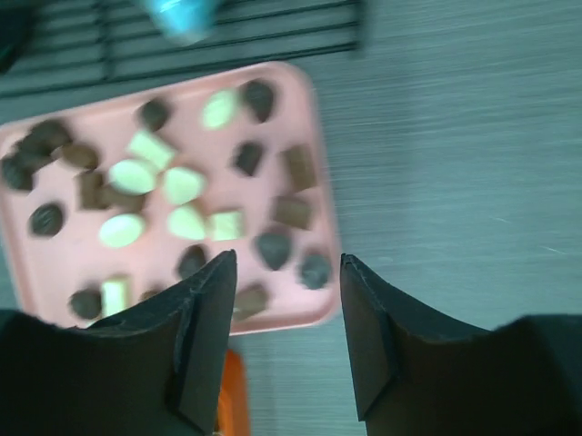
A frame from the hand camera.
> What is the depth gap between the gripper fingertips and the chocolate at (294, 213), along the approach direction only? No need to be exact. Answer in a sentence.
The gripper's remaining advance to be level with the chocolate at (294, 213) is 114 mm.
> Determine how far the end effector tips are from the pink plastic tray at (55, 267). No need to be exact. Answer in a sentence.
Right now, the pink plastic tray at (55, 267) is 298 mm from the gripper tips.
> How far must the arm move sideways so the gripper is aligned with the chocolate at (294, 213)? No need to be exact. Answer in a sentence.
To line the gripper up with the chocolate at (294, 213), it needs to move 4 mm right.
